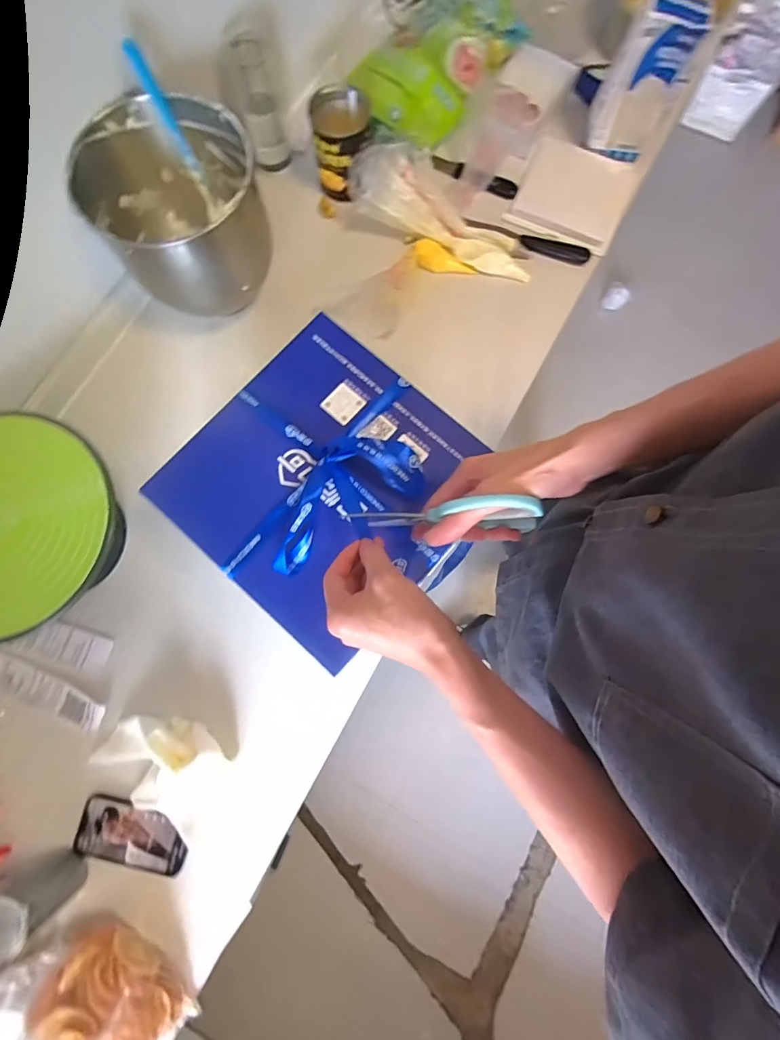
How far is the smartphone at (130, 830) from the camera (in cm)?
58.0
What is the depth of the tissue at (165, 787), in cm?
57.2
